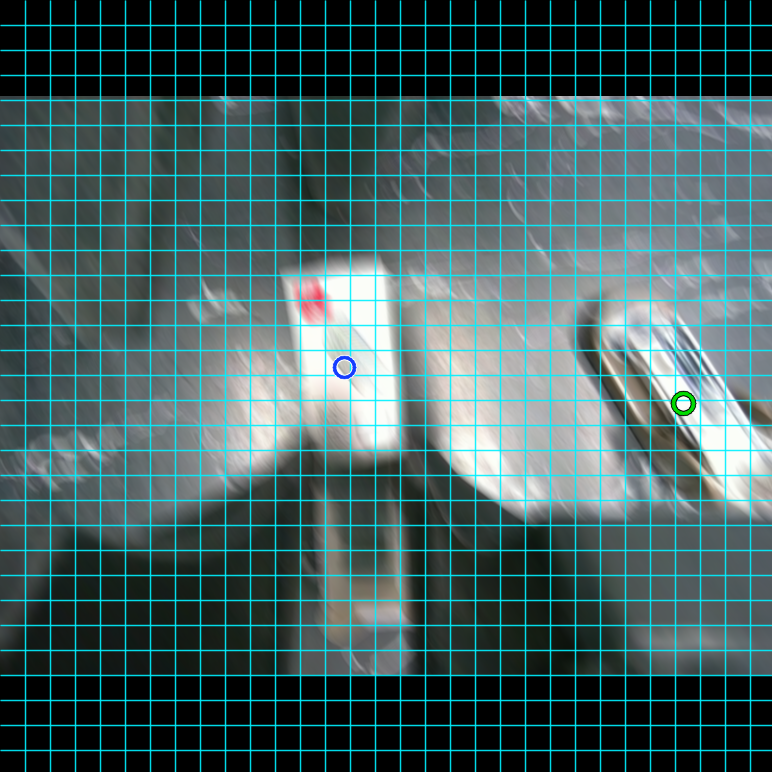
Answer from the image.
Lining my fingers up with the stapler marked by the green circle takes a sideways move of 9 centimeters right.
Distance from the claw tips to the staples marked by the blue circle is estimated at 3 centimeters.
